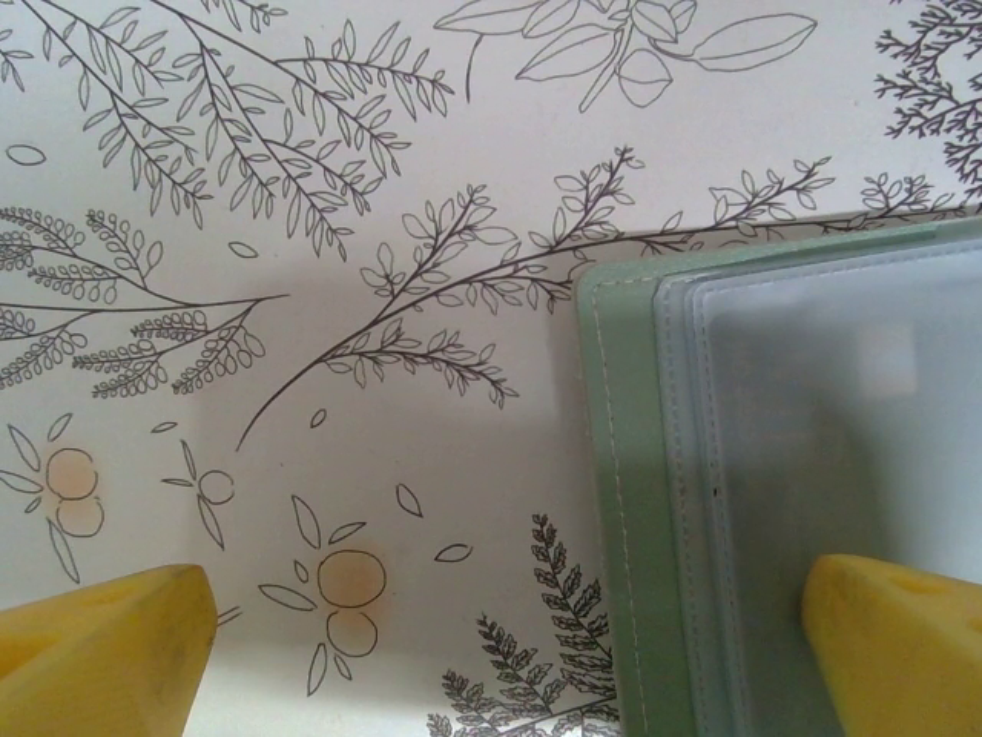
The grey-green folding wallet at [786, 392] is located 55 millimetres from the end effector's fingertips.
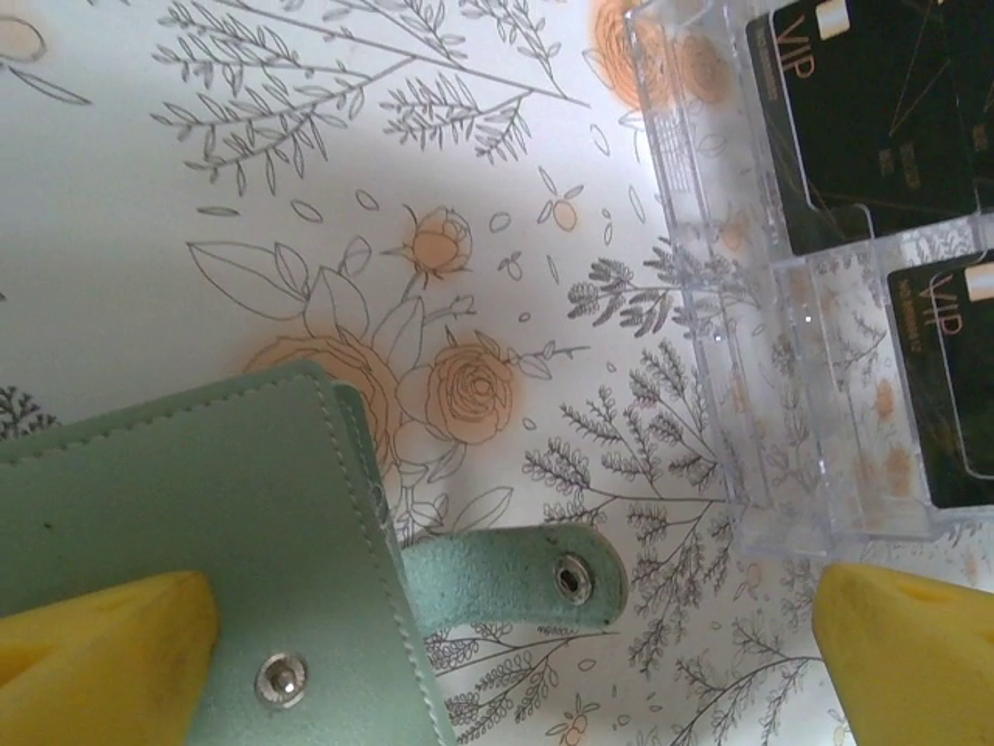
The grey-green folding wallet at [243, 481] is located 49 millimetres from the end effector's fingertips.
